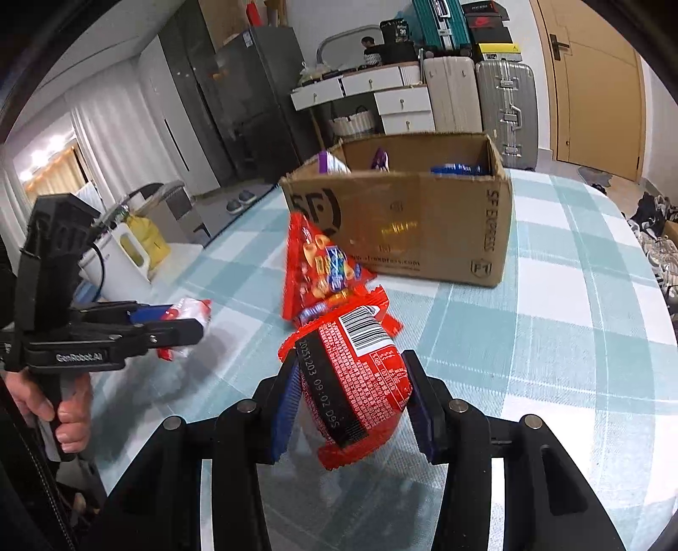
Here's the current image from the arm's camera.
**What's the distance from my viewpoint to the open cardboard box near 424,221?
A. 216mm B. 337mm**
A

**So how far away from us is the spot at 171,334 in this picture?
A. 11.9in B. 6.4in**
B

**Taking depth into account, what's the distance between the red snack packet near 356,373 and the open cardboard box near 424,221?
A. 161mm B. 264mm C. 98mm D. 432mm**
A

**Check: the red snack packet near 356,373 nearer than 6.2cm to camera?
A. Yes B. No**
B

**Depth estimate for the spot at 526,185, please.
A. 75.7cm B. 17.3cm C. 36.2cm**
C

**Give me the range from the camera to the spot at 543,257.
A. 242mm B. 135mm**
A

